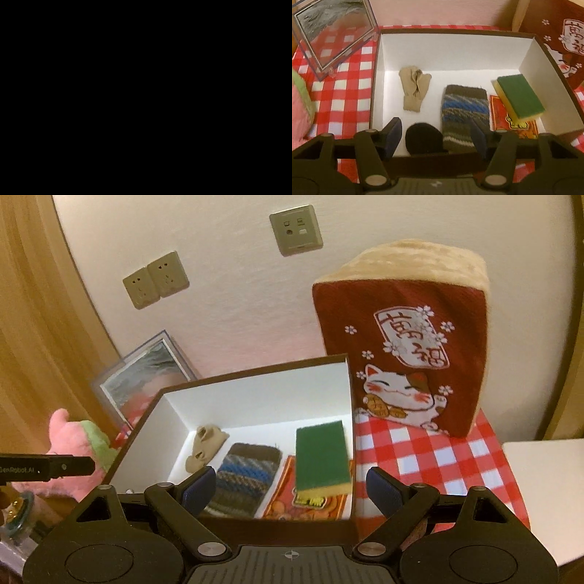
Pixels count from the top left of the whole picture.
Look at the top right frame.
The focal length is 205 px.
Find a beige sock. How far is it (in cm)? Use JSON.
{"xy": [413, 88], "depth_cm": 41.0}
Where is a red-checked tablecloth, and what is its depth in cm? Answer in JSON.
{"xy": [341, 95], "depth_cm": 39.5}
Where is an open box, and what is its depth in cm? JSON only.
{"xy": [458, 33], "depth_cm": 40.1}
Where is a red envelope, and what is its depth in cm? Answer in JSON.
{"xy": [524, 127], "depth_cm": 38.0}
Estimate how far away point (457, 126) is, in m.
0.356
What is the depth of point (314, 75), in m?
0.418
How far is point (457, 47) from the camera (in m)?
0.426
